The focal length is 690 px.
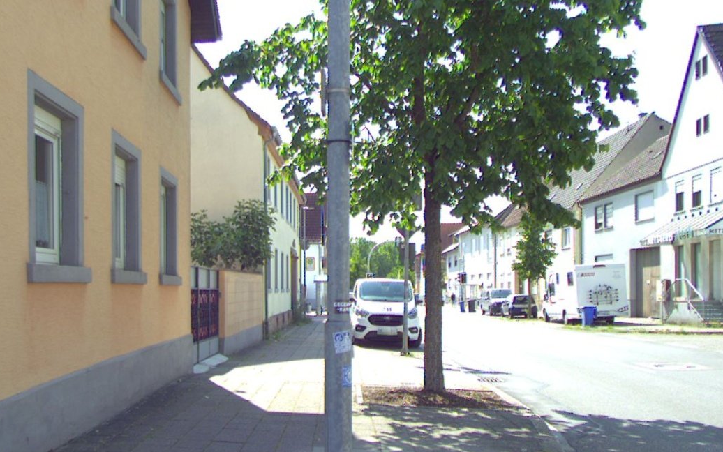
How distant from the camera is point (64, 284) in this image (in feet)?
19.2

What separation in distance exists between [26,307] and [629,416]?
7.33m

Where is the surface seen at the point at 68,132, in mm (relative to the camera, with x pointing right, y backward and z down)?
(-2800, -6416, -867)

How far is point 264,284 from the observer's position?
21834mm

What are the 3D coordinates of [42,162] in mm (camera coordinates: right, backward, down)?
(-3087, -6439, -603)

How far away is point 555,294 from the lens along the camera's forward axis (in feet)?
122

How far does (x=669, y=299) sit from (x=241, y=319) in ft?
84.6

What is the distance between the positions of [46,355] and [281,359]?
29.9 ft

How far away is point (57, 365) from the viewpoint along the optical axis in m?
5.63

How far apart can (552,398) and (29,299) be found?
7.68 meters

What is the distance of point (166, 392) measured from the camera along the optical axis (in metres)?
8.90

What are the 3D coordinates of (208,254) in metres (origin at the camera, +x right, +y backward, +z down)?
(-4.50, -19.95, 0.82)

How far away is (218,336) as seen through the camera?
14853mm

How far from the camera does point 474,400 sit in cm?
904

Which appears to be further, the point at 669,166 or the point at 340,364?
the point at 669,166

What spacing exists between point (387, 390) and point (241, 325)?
28.3 ft

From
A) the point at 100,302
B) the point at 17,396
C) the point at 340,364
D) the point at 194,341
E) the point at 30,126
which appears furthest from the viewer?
the point at 340,364

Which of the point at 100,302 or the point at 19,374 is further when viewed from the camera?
the point at 100,302

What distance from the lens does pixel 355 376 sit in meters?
12.0

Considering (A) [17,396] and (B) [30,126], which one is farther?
(B) [30,126]

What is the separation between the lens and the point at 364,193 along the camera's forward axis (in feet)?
28.3

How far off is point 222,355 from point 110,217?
7.75 metres

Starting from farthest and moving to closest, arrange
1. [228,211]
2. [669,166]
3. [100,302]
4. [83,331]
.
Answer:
[669,166] > [228,211] > [100,302] > [83,331]
